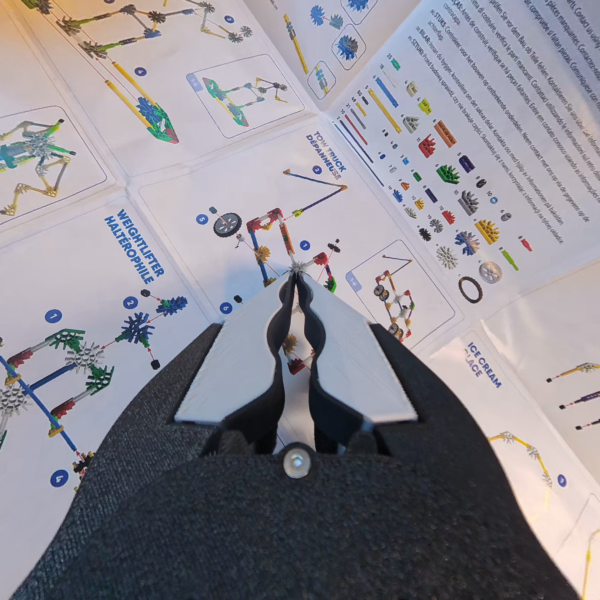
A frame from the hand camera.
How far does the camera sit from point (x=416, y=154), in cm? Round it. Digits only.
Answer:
18
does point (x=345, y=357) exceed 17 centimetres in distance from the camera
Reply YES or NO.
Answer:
NO
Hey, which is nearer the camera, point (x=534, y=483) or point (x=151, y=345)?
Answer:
point (x=151, y=345)
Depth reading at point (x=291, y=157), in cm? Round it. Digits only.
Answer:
18
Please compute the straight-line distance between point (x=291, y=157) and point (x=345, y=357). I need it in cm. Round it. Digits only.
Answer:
15
